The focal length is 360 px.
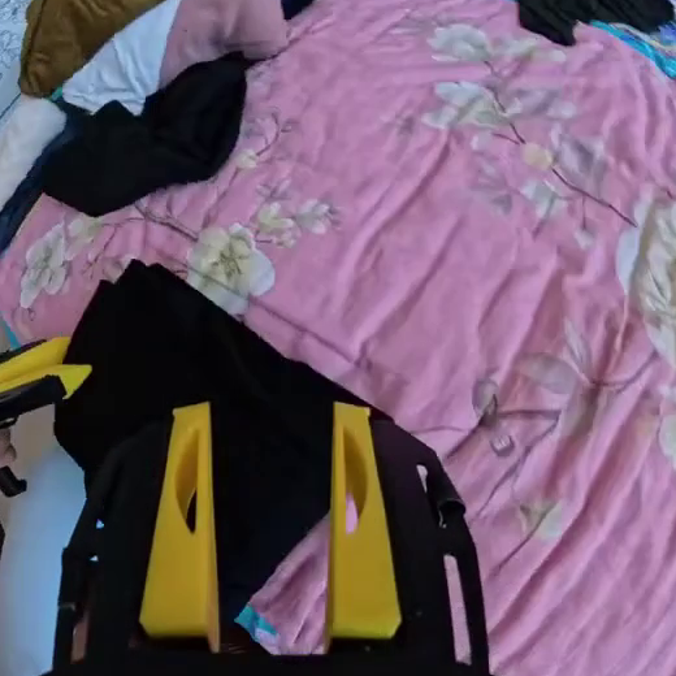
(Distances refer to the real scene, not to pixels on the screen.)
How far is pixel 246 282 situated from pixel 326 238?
7.7 cm

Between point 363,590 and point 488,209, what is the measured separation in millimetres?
311

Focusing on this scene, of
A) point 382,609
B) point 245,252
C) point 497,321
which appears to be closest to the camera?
point 382,609

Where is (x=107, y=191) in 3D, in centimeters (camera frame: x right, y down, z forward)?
(-25.7, -18.3, 35.5)

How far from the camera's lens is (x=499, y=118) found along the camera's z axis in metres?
0.326

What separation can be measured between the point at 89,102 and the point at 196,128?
0.278 metres

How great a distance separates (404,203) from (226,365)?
0.202m

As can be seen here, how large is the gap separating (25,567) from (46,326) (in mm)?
287

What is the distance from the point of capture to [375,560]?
0.064 m

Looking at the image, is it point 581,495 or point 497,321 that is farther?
point 497,321

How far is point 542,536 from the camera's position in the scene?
0.654ft

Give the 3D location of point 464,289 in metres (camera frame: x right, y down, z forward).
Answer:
(0.097, -0.039, 0.273)

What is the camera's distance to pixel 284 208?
1.046 ft

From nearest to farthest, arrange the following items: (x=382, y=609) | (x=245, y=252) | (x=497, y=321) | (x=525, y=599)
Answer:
(x=382, y=609) → (x=525, y=599) → (x=497, y=321) → (x=245, y=252)

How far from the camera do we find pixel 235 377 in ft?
0.820

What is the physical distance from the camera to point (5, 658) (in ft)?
0.525

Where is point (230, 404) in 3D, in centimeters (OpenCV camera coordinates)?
(-7.6, 4.7, 24.7)

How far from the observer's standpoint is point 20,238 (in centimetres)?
43.1

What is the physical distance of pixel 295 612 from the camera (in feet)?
0.691

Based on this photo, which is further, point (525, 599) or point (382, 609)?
point (525, 599)

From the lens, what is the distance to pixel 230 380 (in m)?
0.251

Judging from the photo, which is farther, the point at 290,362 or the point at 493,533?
the point at 290,362

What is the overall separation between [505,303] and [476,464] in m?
0.120
